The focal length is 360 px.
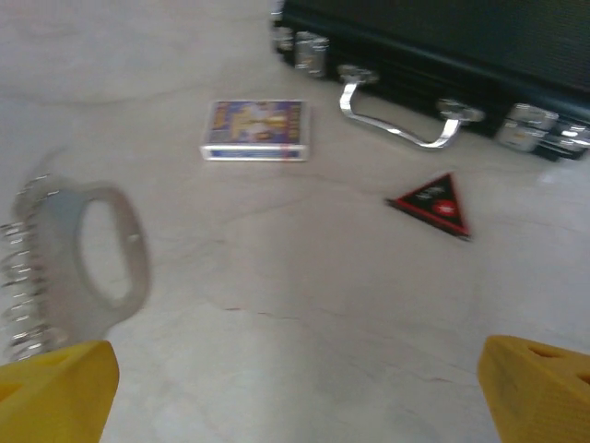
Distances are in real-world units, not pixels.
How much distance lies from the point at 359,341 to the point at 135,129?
0.277 meters

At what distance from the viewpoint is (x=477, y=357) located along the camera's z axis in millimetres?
230

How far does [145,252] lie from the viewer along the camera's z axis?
0.908 ft

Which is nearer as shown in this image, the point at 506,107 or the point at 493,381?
the point at 493,381

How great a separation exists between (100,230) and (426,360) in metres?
0.260

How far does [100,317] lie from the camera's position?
252 millimetres

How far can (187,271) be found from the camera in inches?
10.53

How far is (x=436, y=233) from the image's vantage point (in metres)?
0.276

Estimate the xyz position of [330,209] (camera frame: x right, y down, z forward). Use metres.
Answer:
(0.032, -0.010, 0.290)

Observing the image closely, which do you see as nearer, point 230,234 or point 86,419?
point 86,419

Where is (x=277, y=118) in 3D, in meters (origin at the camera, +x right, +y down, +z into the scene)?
(-0.012, -0.092, 0.320)

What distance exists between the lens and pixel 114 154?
1.080ft

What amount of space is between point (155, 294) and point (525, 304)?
10.18 inches

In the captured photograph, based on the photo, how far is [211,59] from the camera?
1.300 feet

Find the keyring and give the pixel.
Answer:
(84, 257)

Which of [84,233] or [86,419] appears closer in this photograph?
[86,419]

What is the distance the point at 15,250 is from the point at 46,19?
33.4 cm

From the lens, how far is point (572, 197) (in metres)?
0.289
